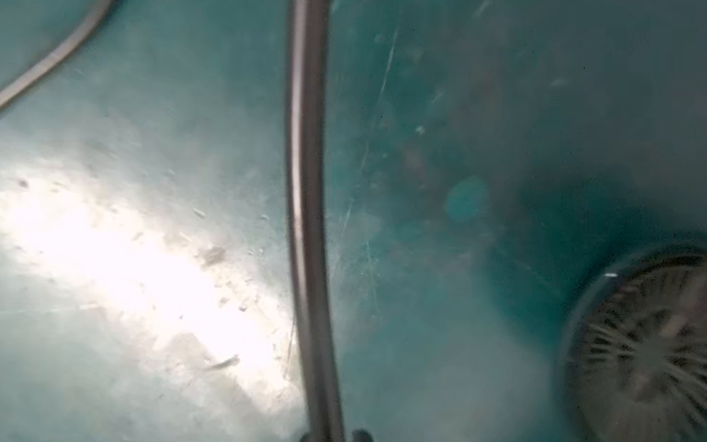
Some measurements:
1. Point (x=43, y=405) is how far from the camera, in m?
0.180 m from the camera.
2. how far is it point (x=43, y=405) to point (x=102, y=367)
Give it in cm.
Close to 3.0 cm.
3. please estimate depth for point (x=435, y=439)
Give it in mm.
183 mm, roughly.
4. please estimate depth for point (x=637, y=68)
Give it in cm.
Roughly 14.8 cm from the viewpoint.
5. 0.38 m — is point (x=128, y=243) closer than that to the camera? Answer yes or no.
yes
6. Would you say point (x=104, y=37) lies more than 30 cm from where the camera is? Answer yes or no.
no
